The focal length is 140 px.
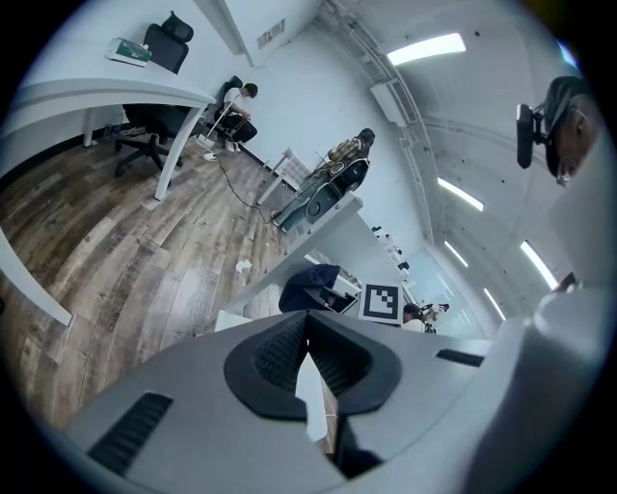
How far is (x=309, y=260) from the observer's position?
0.914 ft

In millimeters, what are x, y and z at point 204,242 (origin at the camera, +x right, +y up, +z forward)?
(-684, 2, 868)

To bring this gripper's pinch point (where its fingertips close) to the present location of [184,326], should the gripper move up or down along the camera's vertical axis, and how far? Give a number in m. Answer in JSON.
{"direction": "down", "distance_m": 0.338}

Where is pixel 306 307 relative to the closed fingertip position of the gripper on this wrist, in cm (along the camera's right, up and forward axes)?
(-0.9, -7.0, 15.6)

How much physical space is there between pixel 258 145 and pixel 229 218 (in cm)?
225.6

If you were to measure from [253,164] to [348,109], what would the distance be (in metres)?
2.278

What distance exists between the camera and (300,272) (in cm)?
27.7

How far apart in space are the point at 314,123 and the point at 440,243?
603.1 cm

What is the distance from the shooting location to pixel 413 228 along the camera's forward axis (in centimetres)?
484.8

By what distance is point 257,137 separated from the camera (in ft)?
8.079

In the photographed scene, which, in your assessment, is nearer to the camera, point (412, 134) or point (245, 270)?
point (245, 270)

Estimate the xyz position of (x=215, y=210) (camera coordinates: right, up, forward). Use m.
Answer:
(-0.776, 0.275, 1.115)

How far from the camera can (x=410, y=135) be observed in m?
2.322

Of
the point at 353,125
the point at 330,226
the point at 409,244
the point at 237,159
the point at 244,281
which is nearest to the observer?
the point at 330,226

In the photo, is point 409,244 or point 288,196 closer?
point 288,196

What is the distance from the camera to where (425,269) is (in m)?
4.541

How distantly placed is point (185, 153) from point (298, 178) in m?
1.331

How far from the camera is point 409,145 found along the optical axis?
2497 millimetres

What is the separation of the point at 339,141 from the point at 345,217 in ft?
11.152

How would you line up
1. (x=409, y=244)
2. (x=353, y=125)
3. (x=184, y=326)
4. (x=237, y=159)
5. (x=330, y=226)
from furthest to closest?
(x=409, y=244), (x=353, y=125), (x=237, y=159), (x=184, y=326), (x=330, y=226)

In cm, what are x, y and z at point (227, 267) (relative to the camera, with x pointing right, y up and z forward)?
(-52.8, -16.5, 89.5)

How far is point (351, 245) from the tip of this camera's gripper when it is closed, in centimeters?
18.8

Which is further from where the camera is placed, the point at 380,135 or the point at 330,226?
the point at 380,135

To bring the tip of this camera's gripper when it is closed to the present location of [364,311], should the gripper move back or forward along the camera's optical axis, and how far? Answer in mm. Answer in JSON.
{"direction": "forward", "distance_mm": 79}

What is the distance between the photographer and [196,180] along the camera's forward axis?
112.2 centimetres

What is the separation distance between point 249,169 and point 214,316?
7.619 ft

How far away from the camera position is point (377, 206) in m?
4.005
